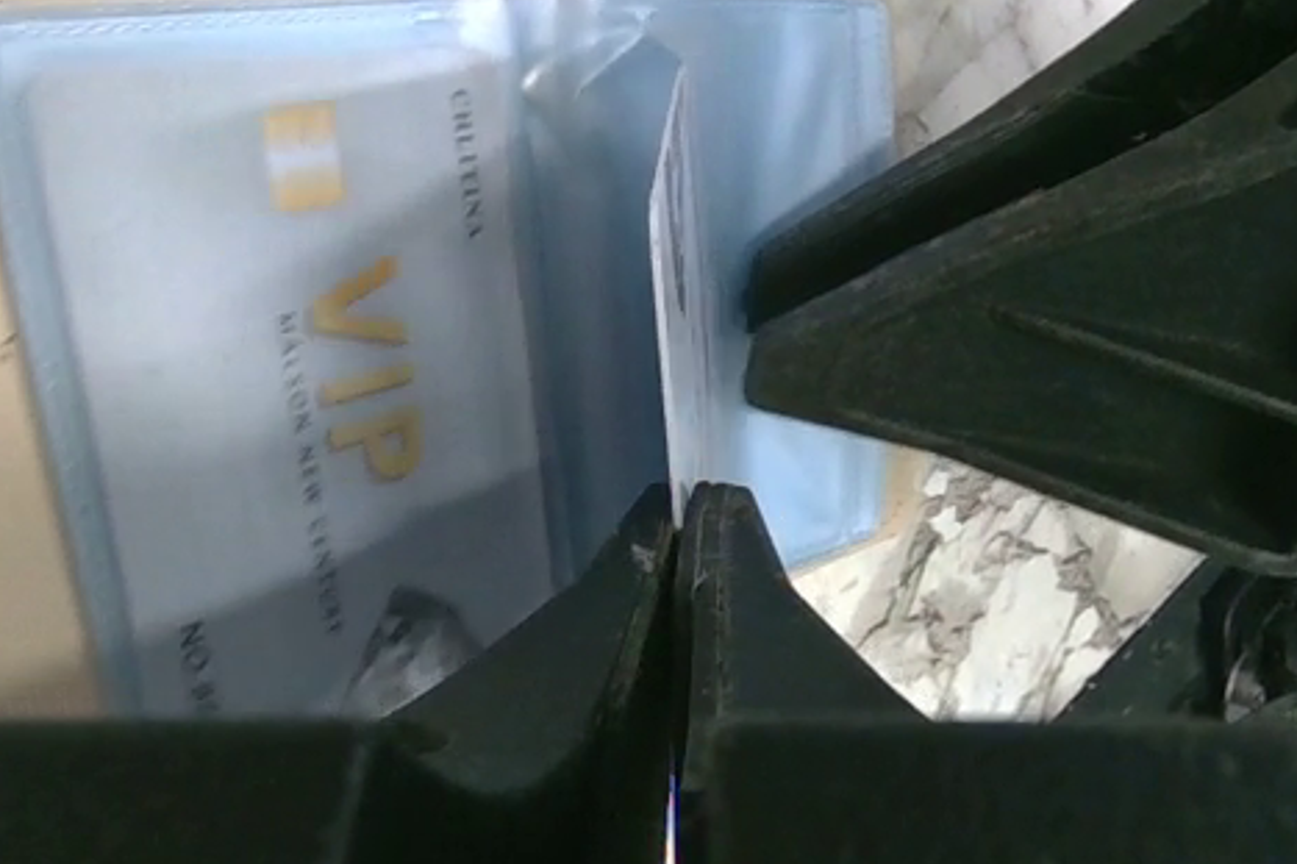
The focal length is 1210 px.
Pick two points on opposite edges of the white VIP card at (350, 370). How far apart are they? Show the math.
Physical size ≈ 5.5 cm
Endpoints: (70, 395), (527, 355)
Apparent size = sqrt((527 - 70)^2 + (395 - 355)^2) = 459 px
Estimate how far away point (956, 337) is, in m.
0.164
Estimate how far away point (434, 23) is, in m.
0.146
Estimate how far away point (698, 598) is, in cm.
10.3
